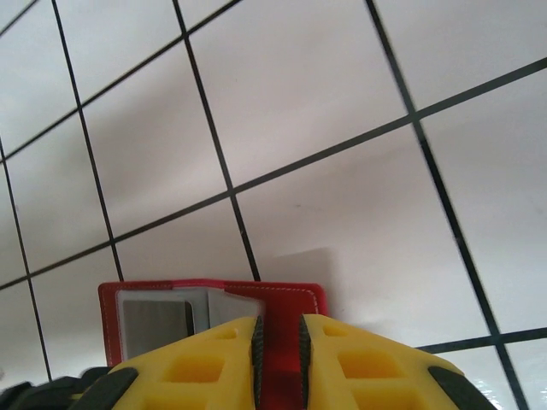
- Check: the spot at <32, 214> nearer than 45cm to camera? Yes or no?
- yes
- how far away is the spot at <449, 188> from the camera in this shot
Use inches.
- about 5.7in
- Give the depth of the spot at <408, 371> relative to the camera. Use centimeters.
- about 6.1cm
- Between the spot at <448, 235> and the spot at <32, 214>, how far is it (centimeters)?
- about 29.1cm
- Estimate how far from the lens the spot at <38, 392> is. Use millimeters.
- about 134mm
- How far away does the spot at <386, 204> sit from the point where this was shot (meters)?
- about 0.155m
